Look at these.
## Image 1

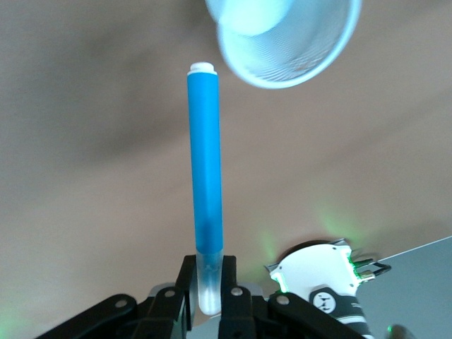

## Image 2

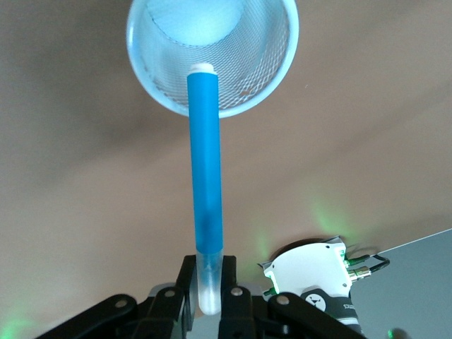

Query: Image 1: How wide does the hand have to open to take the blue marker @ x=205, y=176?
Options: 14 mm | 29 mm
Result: 14 mm
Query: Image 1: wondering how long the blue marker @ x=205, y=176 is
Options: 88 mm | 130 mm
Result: 130 mm
